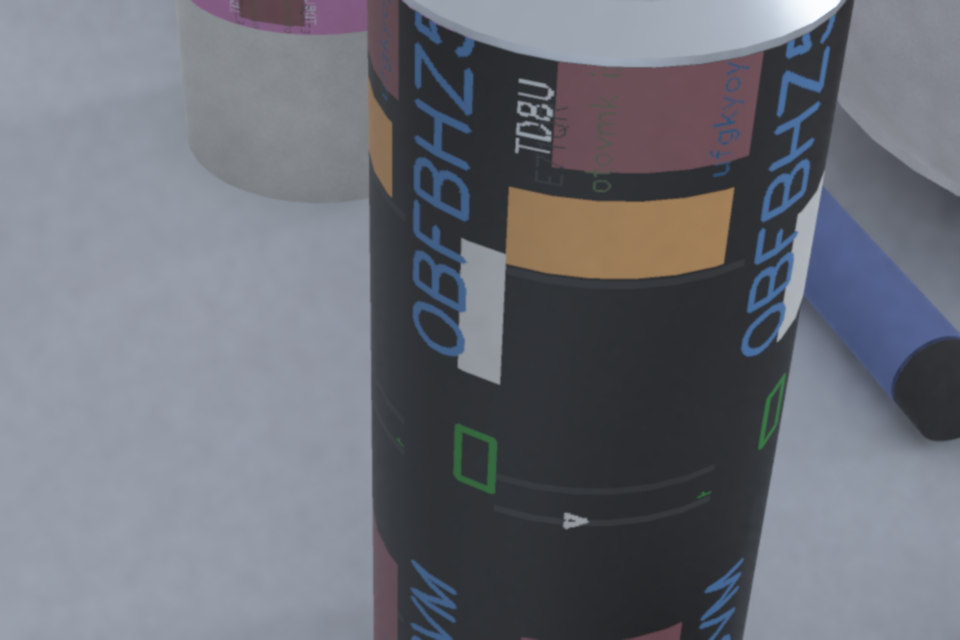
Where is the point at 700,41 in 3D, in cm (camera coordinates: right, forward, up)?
(2.1, 17.8, 2.7)

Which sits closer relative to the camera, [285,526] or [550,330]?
[550,330]

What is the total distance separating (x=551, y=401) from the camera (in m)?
0.205

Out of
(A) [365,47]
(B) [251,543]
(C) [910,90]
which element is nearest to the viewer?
(B) [251,543]

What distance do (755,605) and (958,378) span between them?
0.057 meters

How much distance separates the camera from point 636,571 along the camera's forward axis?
0.730ft

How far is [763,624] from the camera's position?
0.967 feet

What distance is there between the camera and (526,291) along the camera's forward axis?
0.646 ft

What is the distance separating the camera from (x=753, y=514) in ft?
0.764

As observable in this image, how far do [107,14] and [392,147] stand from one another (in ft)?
0.860

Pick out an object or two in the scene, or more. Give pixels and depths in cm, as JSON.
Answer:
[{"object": "marker", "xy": [885, 321], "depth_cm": 33.3}]

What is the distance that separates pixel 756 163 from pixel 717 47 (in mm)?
16

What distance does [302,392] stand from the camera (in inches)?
13.23

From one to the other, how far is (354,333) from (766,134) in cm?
17.1

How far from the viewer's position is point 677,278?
0.195 m

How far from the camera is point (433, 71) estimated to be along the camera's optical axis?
18.7 cm

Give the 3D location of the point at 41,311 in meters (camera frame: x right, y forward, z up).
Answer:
(-0.084, 0.352, 0.002)
